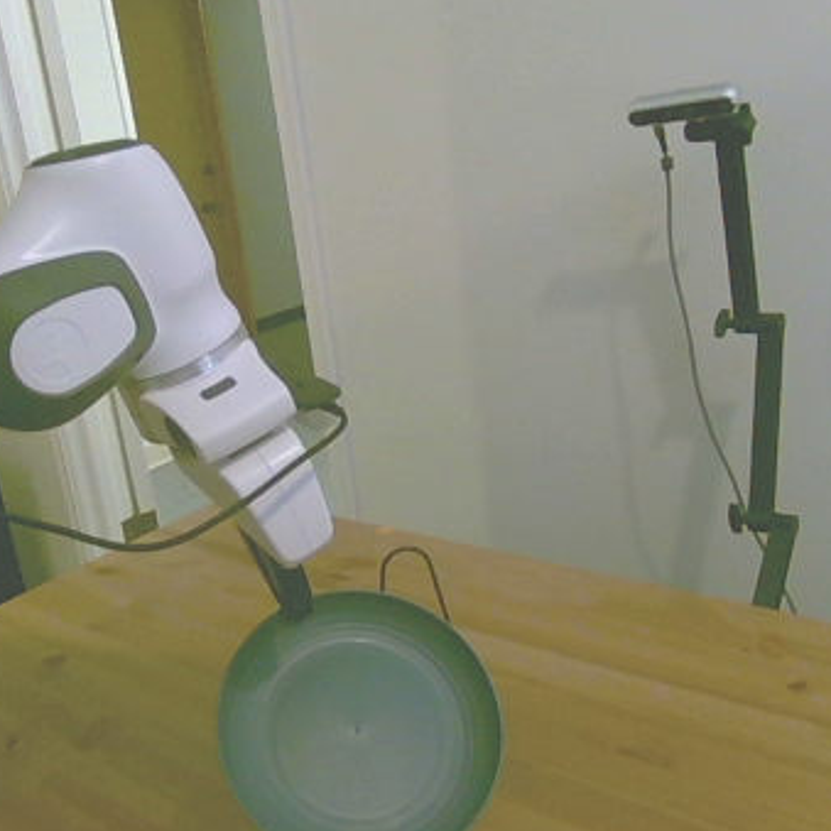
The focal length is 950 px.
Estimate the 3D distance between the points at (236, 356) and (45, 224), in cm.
13.4
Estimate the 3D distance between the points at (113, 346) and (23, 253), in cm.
6.6
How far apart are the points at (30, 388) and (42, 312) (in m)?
0.039
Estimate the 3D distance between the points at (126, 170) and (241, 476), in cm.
18.0
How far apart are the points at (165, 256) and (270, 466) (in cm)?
13.3
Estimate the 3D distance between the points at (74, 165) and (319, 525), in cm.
24.3
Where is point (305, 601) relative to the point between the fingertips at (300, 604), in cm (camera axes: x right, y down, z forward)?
0.4, -0.4, -0.9
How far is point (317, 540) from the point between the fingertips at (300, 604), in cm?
14.3
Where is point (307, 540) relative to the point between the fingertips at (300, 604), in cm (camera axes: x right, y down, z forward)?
1.4, -6.7, -12.9
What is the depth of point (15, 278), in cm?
48.1
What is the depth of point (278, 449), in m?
0.548
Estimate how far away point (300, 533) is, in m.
0.555
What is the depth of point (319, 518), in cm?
56.0
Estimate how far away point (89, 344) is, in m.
0.498
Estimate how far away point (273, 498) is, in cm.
54.4
